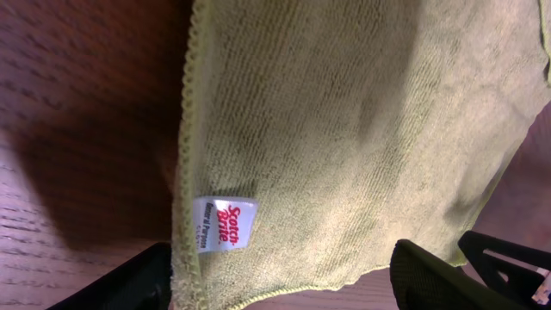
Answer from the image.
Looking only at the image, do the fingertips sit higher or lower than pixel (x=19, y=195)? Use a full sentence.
In the image, the fingertips appear lower than pixel (x=19, y=195).

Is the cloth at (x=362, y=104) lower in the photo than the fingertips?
No.

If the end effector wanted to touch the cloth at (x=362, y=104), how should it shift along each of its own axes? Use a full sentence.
In the end effector's own frame, reaching the cloth at (x=362, y=104) takes a move of 3.9 cm to the right, 3.7 cm up and 5.3 cm forward.

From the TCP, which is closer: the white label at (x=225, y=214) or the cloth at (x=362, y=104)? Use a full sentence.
Of the white label at (x=225, y=214) and the cloth at (x=362, y=104), the fingers are closer to the white label.

